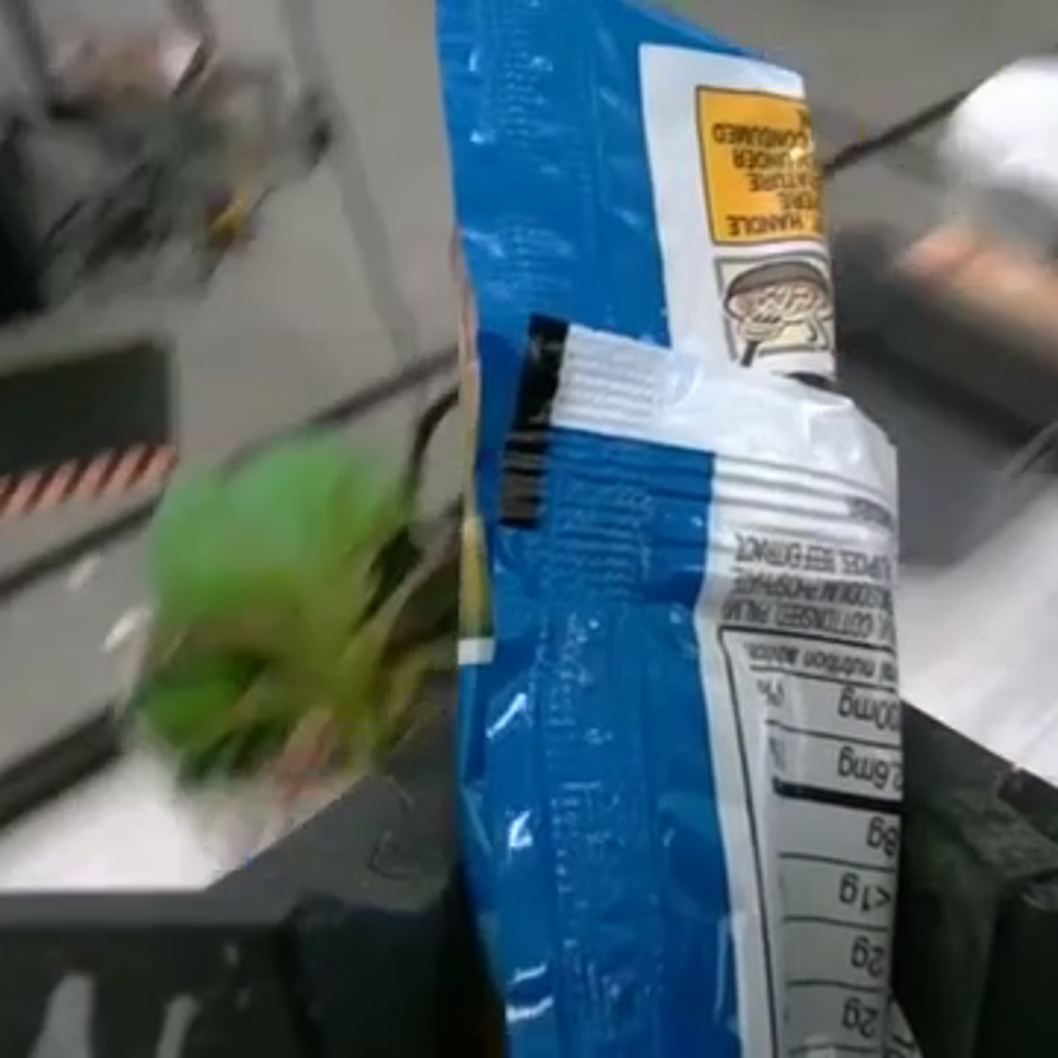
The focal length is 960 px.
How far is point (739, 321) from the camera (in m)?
0.076
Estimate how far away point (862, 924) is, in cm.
6.9
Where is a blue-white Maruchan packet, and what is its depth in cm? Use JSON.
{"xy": [677, 606], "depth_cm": 6.9}
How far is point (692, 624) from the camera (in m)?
0.069
